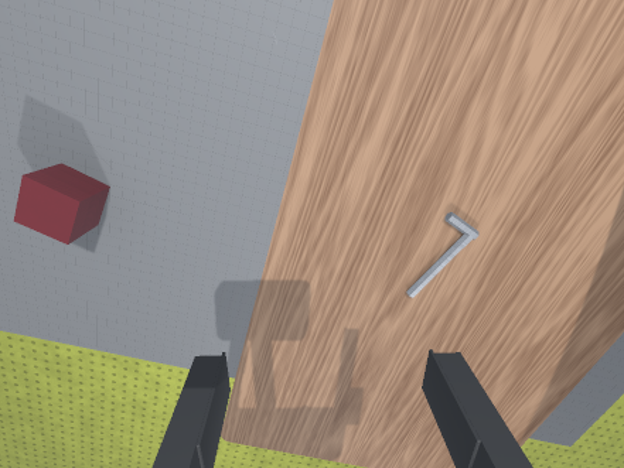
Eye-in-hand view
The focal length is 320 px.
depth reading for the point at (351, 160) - 8.5 in
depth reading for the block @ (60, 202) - 7.4 in
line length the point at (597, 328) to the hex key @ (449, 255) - 6.2 in
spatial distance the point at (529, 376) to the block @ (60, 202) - 15.7 in
